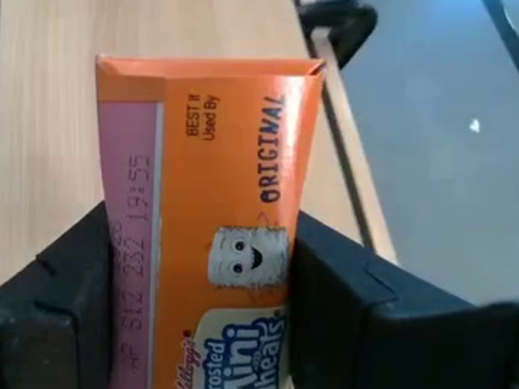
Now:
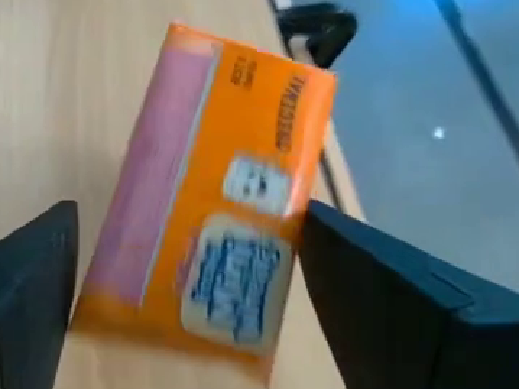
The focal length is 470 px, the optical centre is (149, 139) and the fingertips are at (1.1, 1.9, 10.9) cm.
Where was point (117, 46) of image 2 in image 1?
[150, 44]
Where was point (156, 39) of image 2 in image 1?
[184, 38]
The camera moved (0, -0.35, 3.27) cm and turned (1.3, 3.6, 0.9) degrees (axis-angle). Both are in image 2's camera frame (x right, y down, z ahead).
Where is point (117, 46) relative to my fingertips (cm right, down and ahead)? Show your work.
Same point in image 1: (150, 44)
Lens distortion: small
With the camera's turn undone = (150, 44) rotated by (-1.3, -3.6, -0.9) degrees = (119, 55)
Shift in y = 55 - 46 = 9 px, too small to triangulate
Estimated depth: about 26.5 cm
Right of the camera = (x - centre x) * depth / focal length = (117 - 149) * 26.5 / 470 = -1.8 cm
Down from the camera = (y - centre y) * depth / focal length = (46 - 139) * 26.5 / 470 = -5.2 cm
Offset = (right, down, depth) - fingertips = (-1.8, -5.2, 26.5) - (1.1, 1.9, 10.9) = (-2.9, -7.1, 15.6) cm
Between the fingers? no
